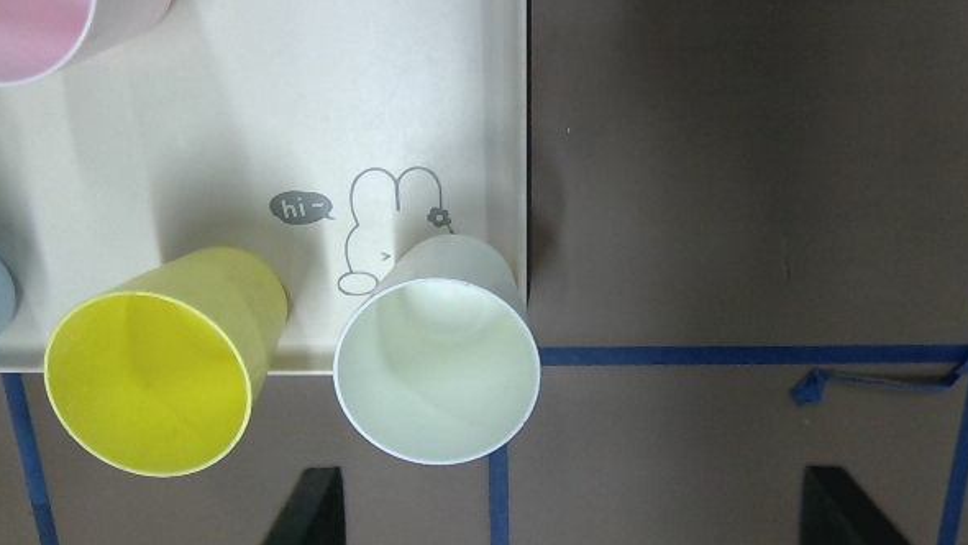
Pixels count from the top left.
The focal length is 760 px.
how far left or right do the fingers have to go to be in line with the pale blue cup at (4, 296)
Use a full sentence. In the left-right direction, the pale blue cup at (4, 296) is displaced from the claw by 25.0 centimetres to the left.
Tell me how much farther the gripper must advance to line up with the pale blue cup at (4, 296). Use a full sentence. Projected onto the approach axis, the distance from the fingertips to the pale blue cup at (4, 296) comes to 18.5 centimetres.
